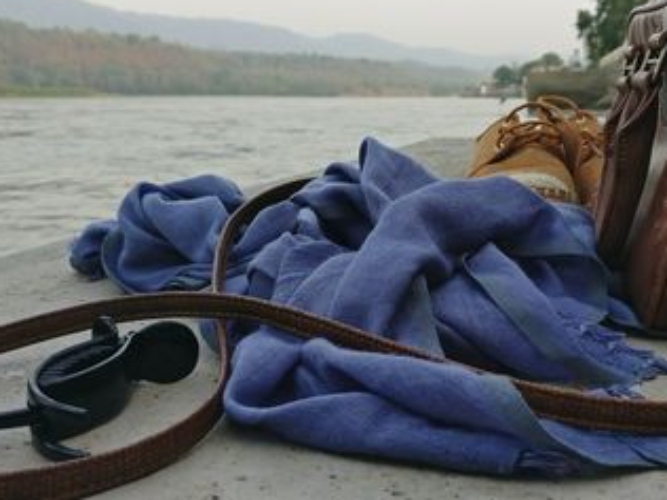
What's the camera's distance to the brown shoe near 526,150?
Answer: 128.4 centimetres.
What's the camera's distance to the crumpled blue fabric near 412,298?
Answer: 84.8 centimetres.
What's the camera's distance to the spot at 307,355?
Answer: 79.0 centimetres.
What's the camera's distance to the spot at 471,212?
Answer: 92.1 centimetres.
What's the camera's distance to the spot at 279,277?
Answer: 91.2 centimetres.
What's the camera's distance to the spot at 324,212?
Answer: 99.6 centimetres.
